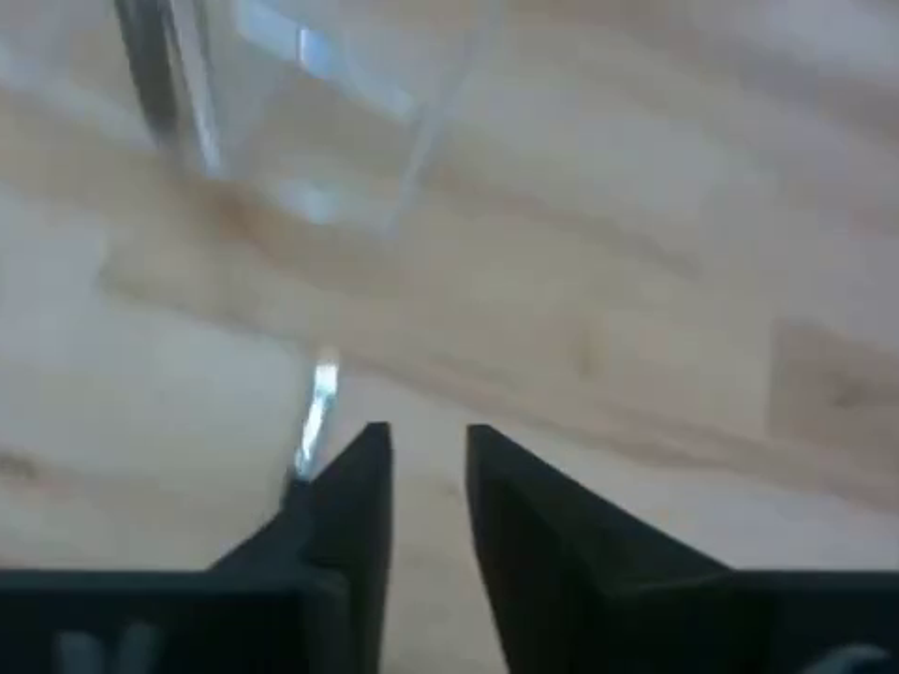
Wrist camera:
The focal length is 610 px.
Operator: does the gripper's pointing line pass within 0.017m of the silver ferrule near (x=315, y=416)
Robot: no
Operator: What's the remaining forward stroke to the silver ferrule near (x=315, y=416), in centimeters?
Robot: 6.0cm
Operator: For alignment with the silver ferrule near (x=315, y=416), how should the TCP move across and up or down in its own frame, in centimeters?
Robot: left 2.6cm / down 2.6cm
